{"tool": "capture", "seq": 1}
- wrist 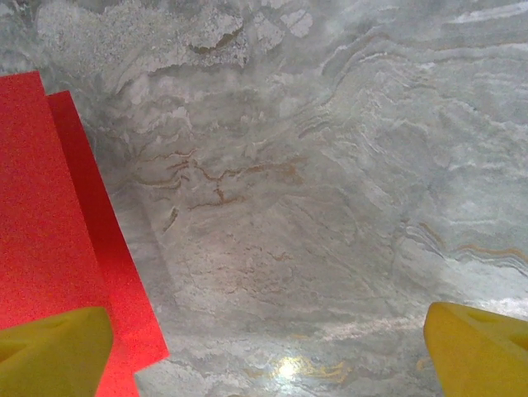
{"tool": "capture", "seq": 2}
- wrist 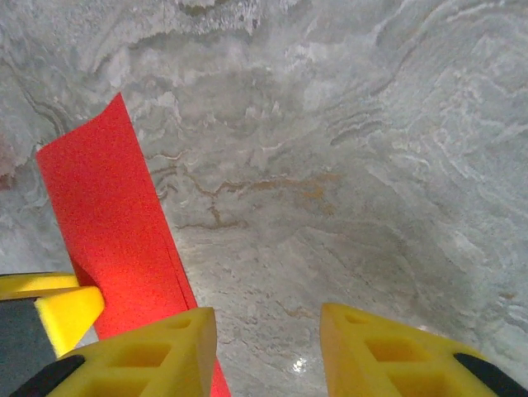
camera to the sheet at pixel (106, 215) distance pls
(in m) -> 0.194 m
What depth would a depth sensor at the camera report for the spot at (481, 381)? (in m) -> 0.055 m
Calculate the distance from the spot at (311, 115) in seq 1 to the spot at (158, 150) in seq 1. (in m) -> 0.117 m
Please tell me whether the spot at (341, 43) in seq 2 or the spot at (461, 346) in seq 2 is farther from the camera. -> the spot at (341, 43) in seq 2
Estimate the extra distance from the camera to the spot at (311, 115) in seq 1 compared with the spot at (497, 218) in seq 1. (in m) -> 0.034 m
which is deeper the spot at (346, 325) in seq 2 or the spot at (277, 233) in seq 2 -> the spot at (277, 233) in seq 2
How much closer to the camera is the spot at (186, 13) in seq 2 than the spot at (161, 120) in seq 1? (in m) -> 0.082 m
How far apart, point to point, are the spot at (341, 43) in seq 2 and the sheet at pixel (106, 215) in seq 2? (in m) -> 0.164 m
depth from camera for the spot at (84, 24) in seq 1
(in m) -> 0.244 m
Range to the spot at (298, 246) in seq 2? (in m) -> 0.120 m
